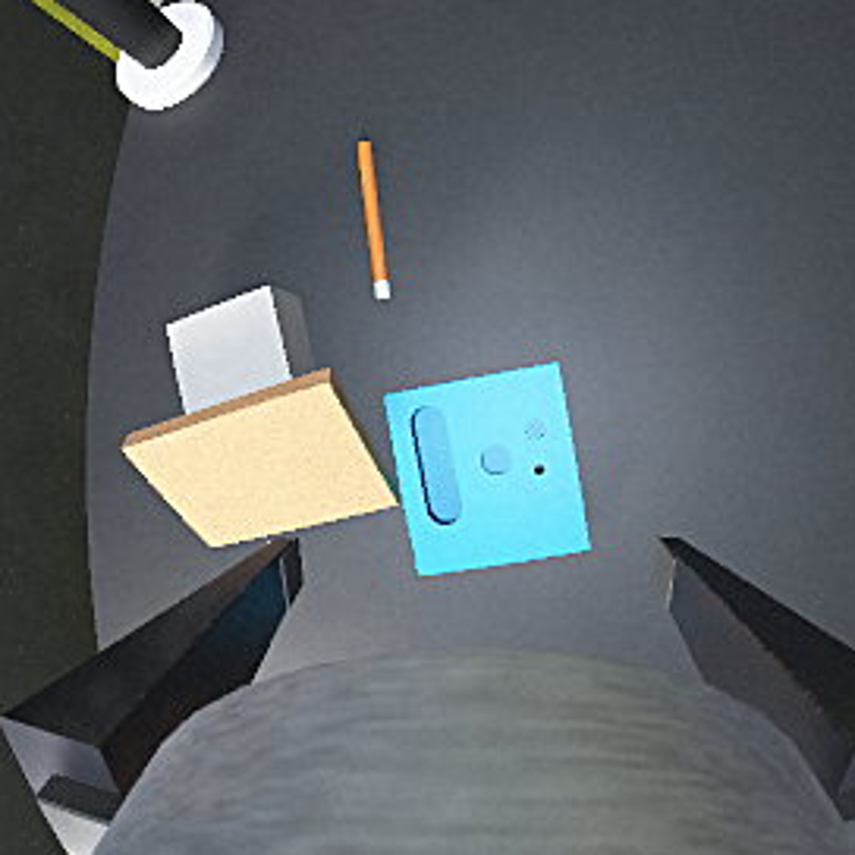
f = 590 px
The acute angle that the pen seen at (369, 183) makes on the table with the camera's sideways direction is 81°.
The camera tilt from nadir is 11°.
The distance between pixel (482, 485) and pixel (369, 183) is 8 inches.
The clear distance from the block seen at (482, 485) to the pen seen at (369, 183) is 2 inches.
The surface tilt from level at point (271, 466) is 41°.
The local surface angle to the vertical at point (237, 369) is 90°.
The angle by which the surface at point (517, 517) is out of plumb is 90°.
